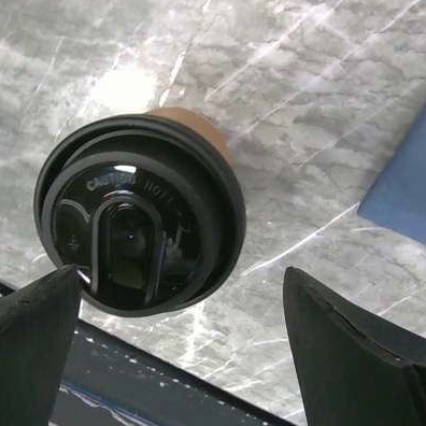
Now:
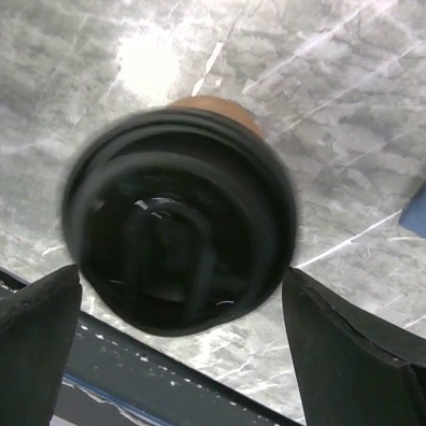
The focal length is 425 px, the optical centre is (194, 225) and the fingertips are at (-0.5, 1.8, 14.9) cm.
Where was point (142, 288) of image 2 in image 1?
[107, 276]
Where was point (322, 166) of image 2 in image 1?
[282, 164]
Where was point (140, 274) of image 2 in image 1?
[104, 262]
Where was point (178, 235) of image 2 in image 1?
[135, 226]
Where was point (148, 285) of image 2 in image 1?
[112, 273]
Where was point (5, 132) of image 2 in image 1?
out of view
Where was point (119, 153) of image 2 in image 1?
[82, 155]
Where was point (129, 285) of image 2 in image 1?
[95, 272]
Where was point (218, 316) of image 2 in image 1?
[172, 299]
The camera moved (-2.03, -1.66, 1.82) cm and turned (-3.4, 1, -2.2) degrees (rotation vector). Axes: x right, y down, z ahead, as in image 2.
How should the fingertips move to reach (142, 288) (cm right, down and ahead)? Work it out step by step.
Same point in image 1: (107, 276)
Lens distortion: small
Corrected for the turn = (107, 276) rotated by (3.4, -1, 2.2) degrees = (98, 247)
Parallax in x = 98 - 142 = -44 px
Pixels from centre = 98 - 194 = -96 px
Depth = (focal length · move right - pixels from centre · move ahead) / parallax = (425 · (-2.03) - (-96) · 1.82) / (-44) = (-862.75 - (-174.72)) / (-44) = -688.03 / (-44) = 15.6 cm
Right of the camera = (x - centre x) · depth / focal length = (142 - 194) · 15.6 / 425 = -1.9 cm
Down from the camera = (y - centre y) · depth / focal length = (288 - 225) · 15.6 / 425 = 2.3 cm
Offset = (right, down, depth) - fingertips = (-1.9, 2.3, 15.6) - (-0.5, 1.8, 14.9) = (-1.4, 0.5, 0.7) cm
Between the fingers? yes
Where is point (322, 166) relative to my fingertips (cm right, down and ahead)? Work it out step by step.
Same point in image 1: (282, 164)
Lens distortion: small
Corrected for the turn = (282, 164) rotated by (3.4, -1, 2.2) degrees = (278, 142)
Parallax in x = 278 - 322 = -44 px
Pixels from centre = 278 - 194 = 84 px
Depth = (focal length · move right - pixels from centre · move ahead) / parallax = (425 · (-2.03) - 84 · 1.82) / (-44) = (-862.75 - 152.88) / (-44) = -1015.63 / (-44) = 23.1 cm
Right of the camera = (x - centre x) · depth / focal length = (322 - 194) · 23.1 / 425 = 7.0 cm
Down from the camera = (y - centre y) · depth / focal length = (166 - 225) · 23.1 / 425 = -3.2 cm
Offset = (right, down, depth) - fingertips = (7.0, -3.2, 23.1) - (-0.5, 1.8, 14.9) = (7.5, -5.0, 8.2) cm
Between the fingers? no
